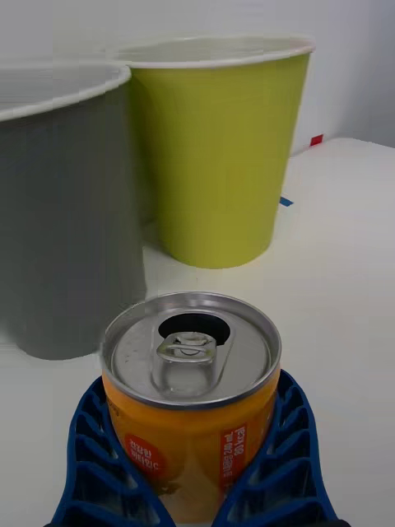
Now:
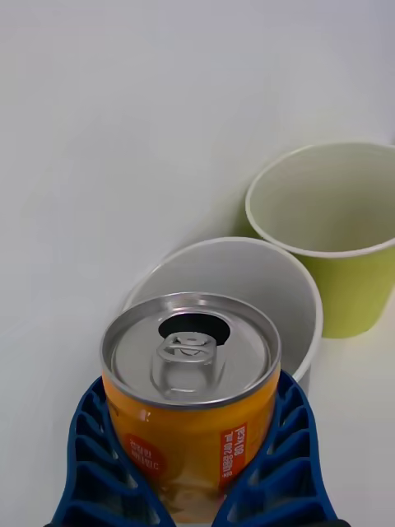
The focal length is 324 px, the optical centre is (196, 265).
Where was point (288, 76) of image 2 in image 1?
out of view
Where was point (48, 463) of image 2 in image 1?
out of view
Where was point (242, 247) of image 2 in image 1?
[85, 69]
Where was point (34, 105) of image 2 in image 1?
out of view
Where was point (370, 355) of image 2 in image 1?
[235, 286]
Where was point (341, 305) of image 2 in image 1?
[199, 188]
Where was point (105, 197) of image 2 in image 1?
out of view
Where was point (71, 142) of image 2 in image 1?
out of view
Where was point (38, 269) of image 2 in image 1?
out of view
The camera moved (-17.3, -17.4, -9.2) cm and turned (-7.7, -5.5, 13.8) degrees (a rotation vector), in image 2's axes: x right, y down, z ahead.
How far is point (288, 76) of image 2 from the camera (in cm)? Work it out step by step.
In image 1: out of view, so can't triangulate
Depth by eye: about 41.8 cm
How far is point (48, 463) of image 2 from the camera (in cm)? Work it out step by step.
In image 1: out of view, so can't triangulate
Depth by eye: about 39.5 cm
